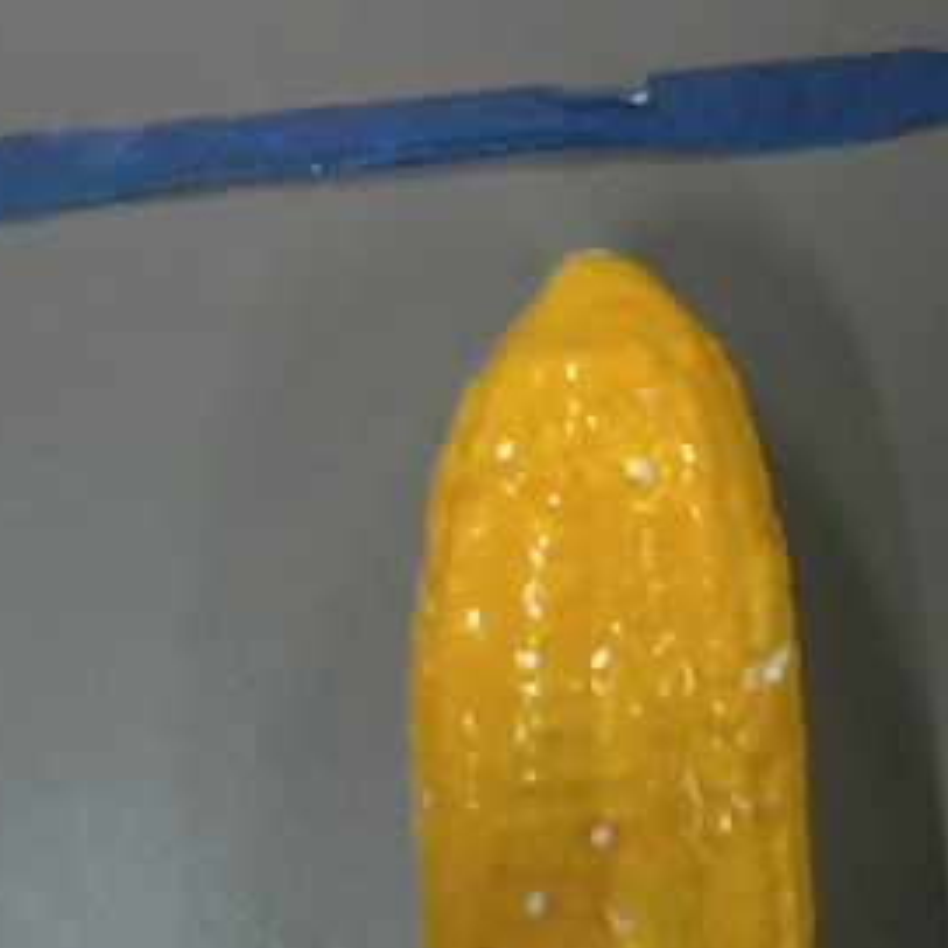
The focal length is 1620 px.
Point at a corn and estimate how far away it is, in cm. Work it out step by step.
Pixel: (606, 711)
Edge pixels: (422, 836), (802, 819)
Size in pixels = √((802 - 422)² + (836 - 819)²) = 380 px
True size ≈ 3.6 cm
Depth = focal length × true size / size in pixels = 1620 × 3.6 / 380 = 15.3 cm
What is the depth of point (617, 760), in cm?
14.8
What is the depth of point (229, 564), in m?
0.185
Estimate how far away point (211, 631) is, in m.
0.185
